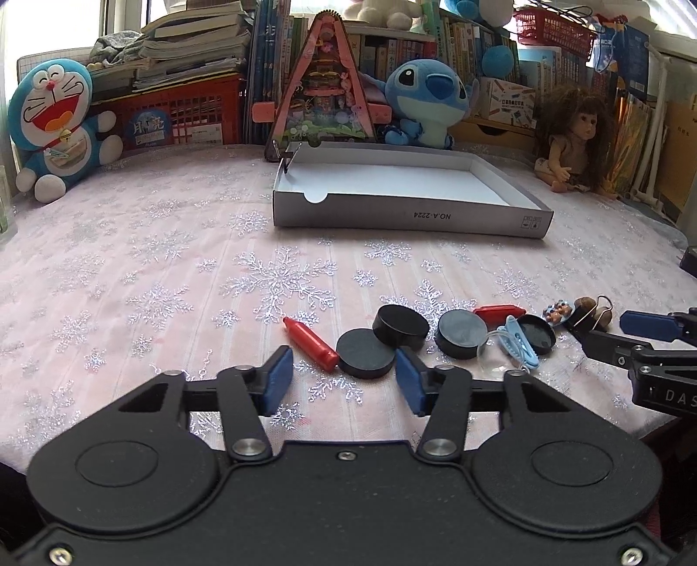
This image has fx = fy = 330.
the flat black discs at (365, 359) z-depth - 6.7 inches.
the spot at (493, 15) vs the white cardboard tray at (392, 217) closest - The white cardboard tray at (392, 217).
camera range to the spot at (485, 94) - 22.0 inches.
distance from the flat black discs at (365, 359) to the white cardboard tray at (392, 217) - 6.3 inches.
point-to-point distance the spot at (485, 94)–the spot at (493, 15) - 8.3 inches.
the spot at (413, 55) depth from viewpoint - 20.5 inches.
